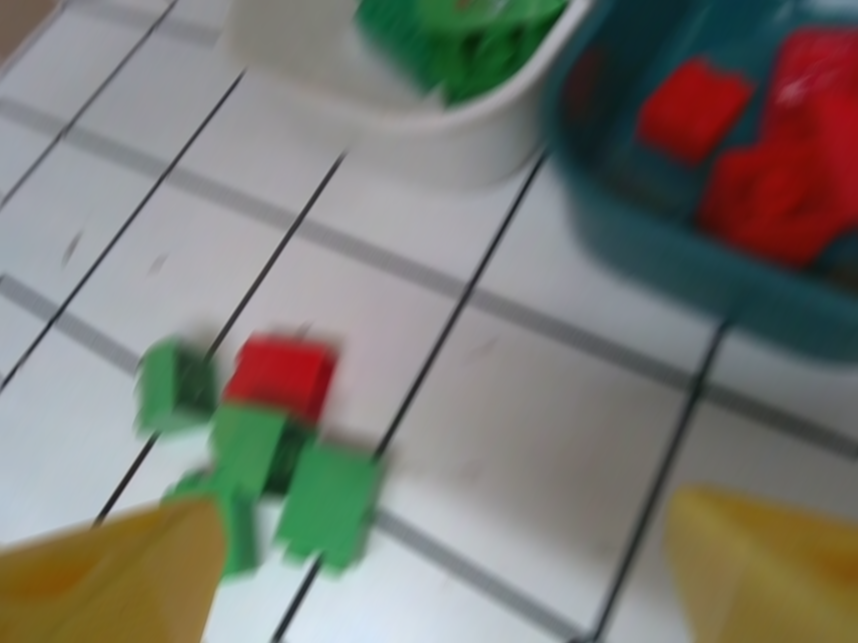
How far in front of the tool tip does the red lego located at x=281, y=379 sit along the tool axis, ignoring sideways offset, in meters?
0.121 m.

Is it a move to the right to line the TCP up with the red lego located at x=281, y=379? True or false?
False.

